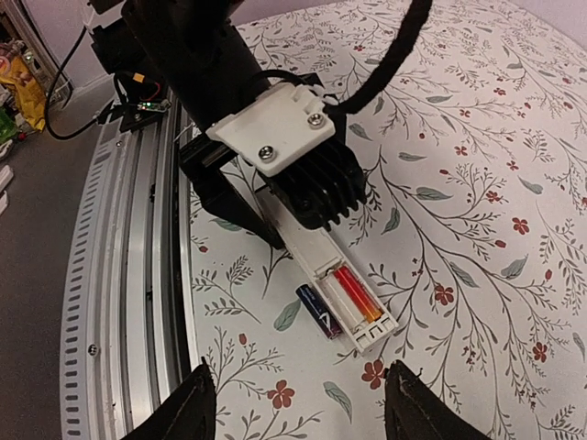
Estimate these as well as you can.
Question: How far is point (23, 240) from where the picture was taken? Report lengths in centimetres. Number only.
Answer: 31.9

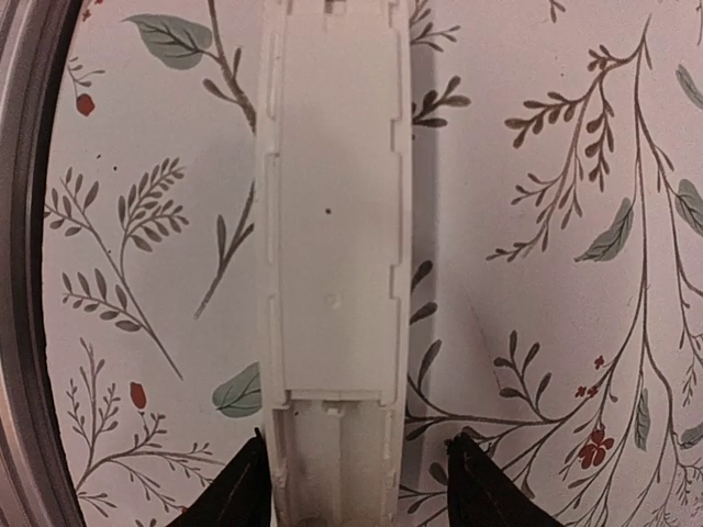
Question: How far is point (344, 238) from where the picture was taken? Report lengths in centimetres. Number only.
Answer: 6.6

